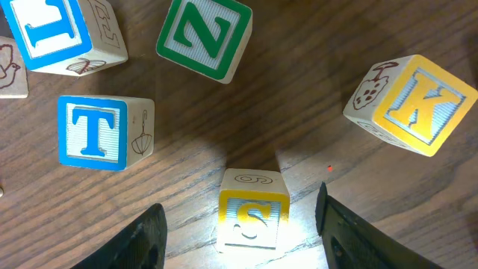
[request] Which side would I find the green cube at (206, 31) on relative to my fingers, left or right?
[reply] Hmm, left.
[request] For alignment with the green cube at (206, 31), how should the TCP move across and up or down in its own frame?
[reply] You'd move 1 cm to the left and 7 cm up.
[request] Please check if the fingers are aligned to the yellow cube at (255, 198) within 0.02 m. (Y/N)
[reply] Y.
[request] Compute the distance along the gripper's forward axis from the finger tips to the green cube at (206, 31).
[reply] Estimated 3 cm.
